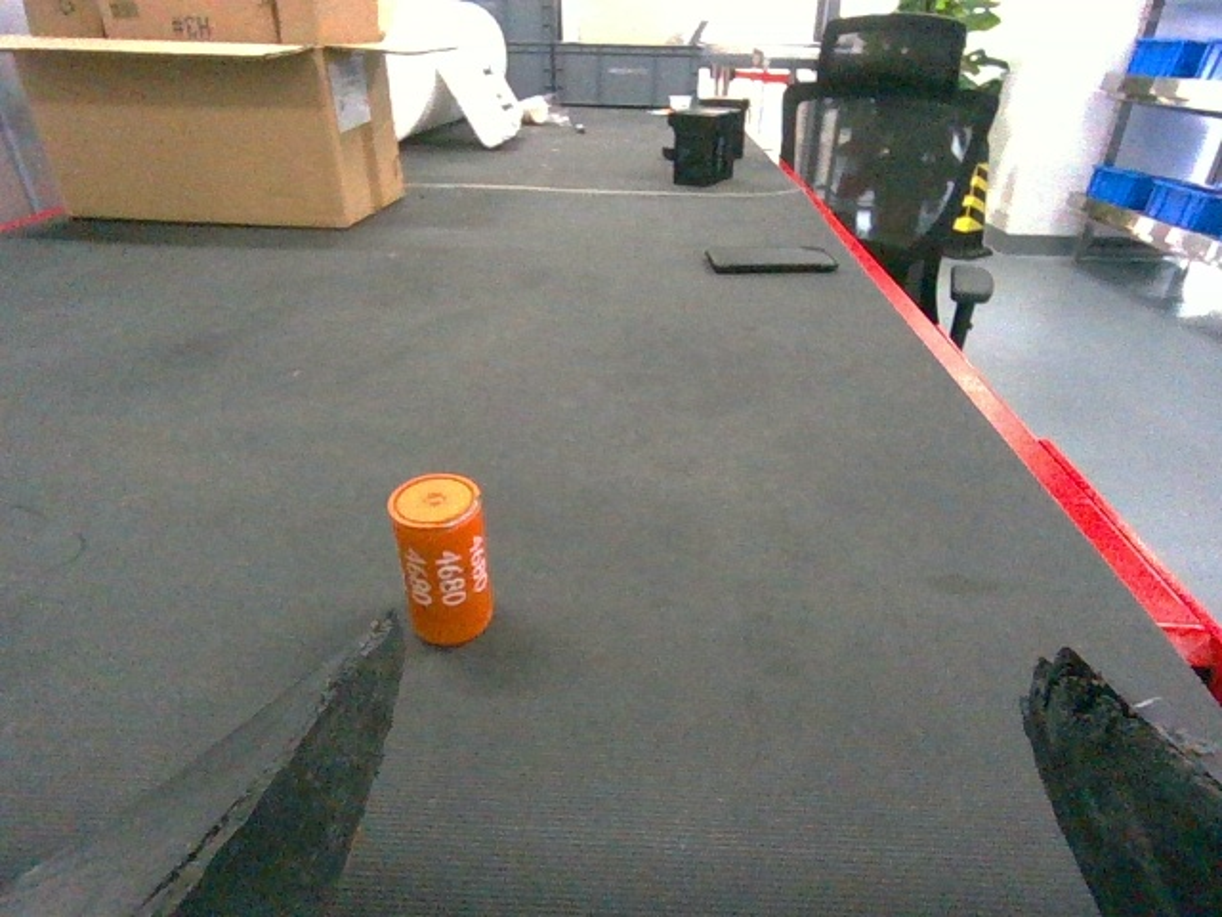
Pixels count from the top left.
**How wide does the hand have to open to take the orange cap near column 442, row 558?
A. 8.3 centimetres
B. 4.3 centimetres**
B

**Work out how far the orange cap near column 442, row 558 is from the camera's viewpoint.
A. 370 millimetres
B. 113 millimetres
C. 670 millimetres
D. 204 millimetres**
A

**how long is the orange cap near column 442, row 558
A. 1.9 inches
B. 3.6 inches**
B

